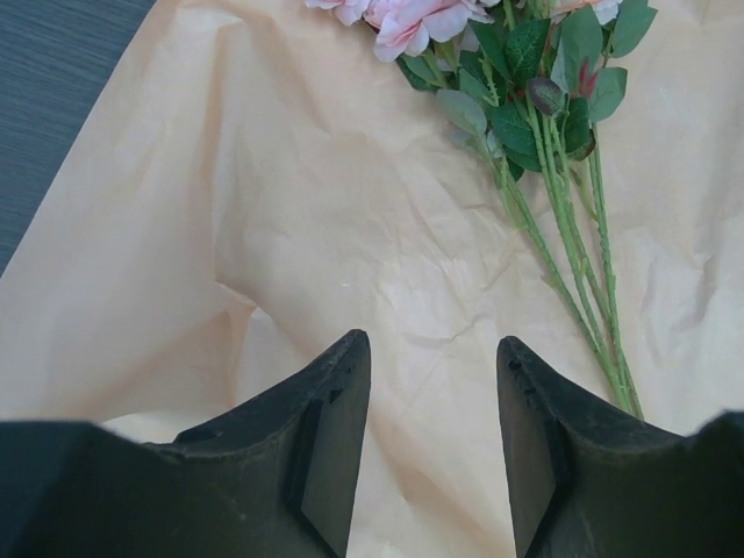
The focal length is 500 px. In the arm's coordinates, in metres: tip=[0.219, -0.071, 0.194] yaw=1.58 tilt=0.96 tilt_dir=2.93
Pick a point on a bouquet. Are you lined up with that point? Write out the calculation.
Bouquet: at (509, 58)
Where the gripper would land, going straight down: (350, 324)
Offset right in the image ≈ 0.081 m
Offset up in the image ≈ 0.155 m
Image right, in the arm's axes = (cos(yaw), sin(yaw)) = (cos(1.58), sin(1.58)) = (-0.009, 1.000)
Image up, in the arm's axes = (-sin(yaw), cos(yaw)) = (-1.000, -0.009)
Move = offset right · image right + offset up · image up = 0.081 · (-0.009, 1.000) + 0.155 · (-1.000, -0.009) = (-0.156, 0.080) m
Target = tip + move = (0.219, -0.071) + (-0.156, 0.080) = (0.063, 0.009) m
Distance to move = √((-0.156)² + 0.080²) = 0.175 m
Lined up (within 0.02 m)? 0.175 ≥ 0.02, so no
